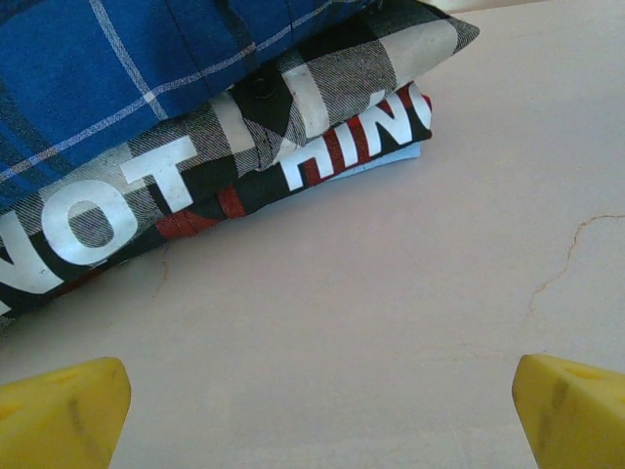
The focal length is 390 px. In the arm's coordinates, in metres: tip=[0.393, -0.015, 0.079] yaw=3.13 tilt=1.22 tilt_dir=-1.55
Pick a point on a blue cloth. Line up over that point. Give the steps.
Blue cloth: pixel (96, 70)
Going straight down, the gripper lands at: (337, 451)
Error right in the picture ~ -0.070 m
Error up in the picture ~ 0.088 m
Picture right, in the arm's axes = (cos(yaw), sin(yaw)) = (cos(3.13), sin(3.13)) = (-1.000, 0.012)
Picture up, in the arm's axes = (-sin(yaw), cos(yaw)) = (-0.012, -1.000)
Move = error right * picture right + error up * picture up = -0.070 * (-1.000, 0.012) + 0.088 * (-0.012, -1.000) = (0.069, -0.089) m
Goal = tip + move = (0.393, -0.015) + (0.069, -0.089) = (0.462, -0.104) m
Distance to move = sqrt(0.069**2 + (-0.089)**2) = 0.113 m
Already lined up (within 0.02 m)? 0.113 >= 0.02, so no
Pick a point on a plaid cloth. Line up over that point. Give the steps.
Plaid cloth: pixel (392, 126)
Going straight down, the gripper lands at: (337, 451)
Error right in the picture ~ 0.039 m
Error up in the picture ~ 0.144 m
Picture right, in the arm's axes = (cos(yaw), sin(yaw)) = (cos(3.13), sin(3.13)) = (-1.000, 0.012)
Picture up, in the arm's axes = (-sin(yaw), cos(yaw)) = (-0.012, -1.000)
Move = error right * picture right + error up * picture up = 0.039 * (-1.000, 0.012) + 0.144 * (-0.012, -1.000) = (-0.041, -0.144) m
Goal = tip + move = (0.393, -0.015) + (-0.041, -0.144) = (0.352, -0.159) m
Distance to move = sqrt((-0.041)**2 + (-0.144)**2) = 0.150 m
Already lined up (within 0.02 m)? 0.150 >= 0.02, so no
